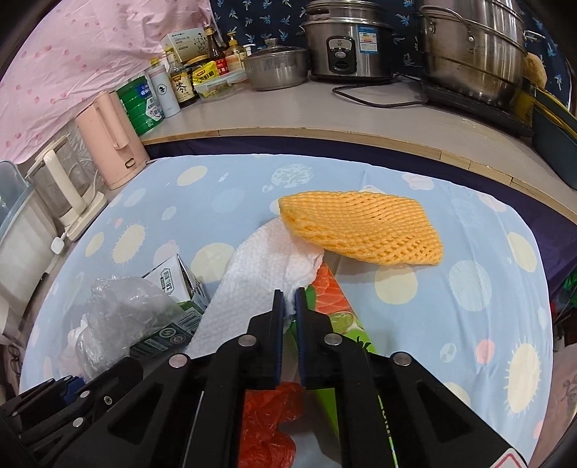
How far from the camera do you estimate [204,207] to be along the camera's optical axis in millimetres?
245

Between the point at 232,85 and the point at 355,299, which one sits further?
the point at 232,85

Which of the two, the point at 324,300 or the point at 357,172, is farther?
the point at 357,172

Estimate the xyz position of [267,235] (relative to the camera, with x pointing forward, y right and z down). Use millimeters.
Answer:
(156, -16, -4)

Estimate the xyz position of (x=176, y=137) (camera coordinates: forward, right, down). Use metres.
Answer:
(0.408, -0.249, -0.232)

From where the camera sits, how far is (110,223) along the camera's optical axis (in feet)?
0.892

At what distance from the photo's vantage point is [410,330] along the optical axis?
128mm

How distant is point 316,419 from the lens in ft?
0.339

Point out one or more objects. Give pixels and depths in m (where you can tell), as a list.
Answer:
- white paper towel [252, 288]: 0.132 m
- green drink box [339, 317]: 0.118 m
- pink kettle [111, 144]: 0.360 m
- rice cooker [346, 47]
- orange foam net [364, 230]
- wooden-edged counter [324, 112]: 0.322 m

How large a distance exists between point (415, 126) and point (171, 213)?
361 millimetres

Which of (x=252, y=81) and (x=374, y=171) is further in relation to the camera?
(x=252, y=81)

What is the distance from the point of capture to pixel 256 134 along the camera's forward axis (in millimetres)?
325

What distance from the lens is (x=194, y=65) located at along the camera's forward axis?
0.554m

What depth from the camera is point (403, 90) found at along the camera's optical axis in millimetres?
403

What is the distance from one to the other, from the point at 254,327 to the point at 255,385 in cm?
2.8

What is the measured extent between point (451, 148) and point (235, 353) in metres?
0.314

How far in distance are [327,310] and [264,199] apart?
0.489 ft

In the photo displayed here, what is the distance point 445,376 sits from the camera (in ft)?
0.333
